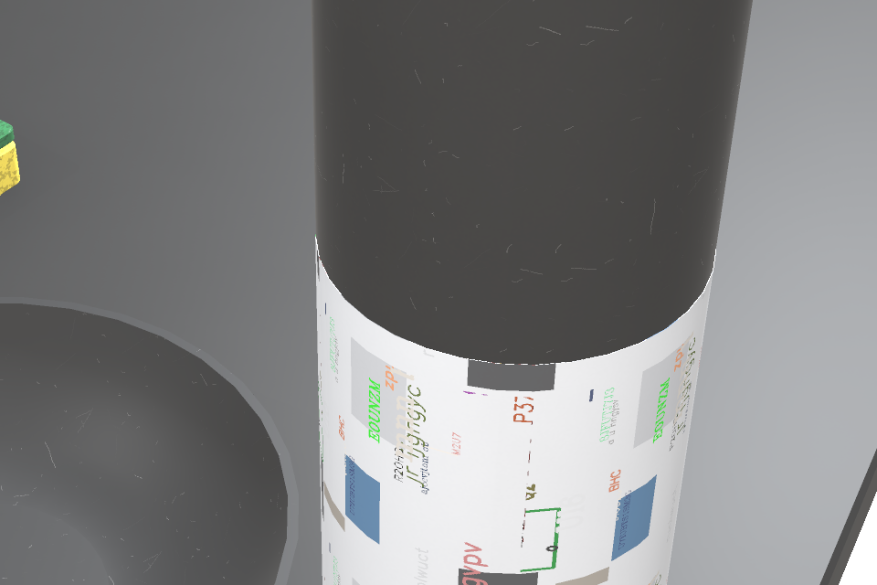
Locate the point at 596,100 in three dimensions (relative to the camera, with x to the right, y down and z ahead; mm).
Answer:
(29, -35, 352)

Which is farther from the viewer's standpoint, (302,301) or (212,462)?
(302,301)

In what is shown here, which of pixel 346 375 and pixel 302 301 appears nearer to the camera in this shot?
pixel 346 375

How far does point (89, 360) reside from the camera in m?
0.582

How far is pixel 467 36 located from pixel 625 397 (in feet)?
0.320

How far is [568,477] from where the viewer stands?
415 mm

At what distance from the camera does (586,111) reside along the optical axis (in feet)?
1.160

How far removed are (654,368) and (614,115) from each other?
7.2cm

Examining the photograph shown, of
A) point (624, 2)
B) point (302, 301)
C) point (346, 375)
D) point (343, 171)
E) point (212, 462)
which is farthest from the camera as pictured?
point (302, 301)

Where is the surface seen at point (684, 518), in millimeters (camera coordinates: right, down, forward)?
(73, 67, 574)

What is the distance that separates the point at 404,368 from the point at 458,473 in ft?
0.092

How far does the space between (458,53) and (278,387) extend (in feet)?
0.923

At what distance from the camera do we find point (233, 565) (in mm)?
529

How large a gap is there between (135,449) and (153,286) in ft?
0.306

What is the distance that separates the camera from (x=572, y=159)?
0.360m

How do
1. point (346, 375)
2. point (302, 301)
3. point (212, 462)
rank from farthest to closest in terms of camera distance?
1. point (302, 301)
2. point (212, 462)
3. point (346, 375)

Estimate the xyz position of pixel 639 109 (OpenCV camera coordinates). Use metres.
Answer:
(0.037, -0.034, 0.357)

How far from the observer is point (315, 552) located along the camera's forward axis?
22.04 inches

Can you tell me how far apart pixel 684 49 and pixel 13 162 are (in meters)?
0.383

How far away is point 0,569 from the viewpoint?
1.792 ft

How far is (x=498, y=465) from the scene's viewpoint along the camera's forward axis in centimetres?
41.0

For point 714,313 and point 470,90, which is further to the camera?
point 714,313

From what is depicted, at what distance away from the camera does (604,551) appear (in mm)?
436
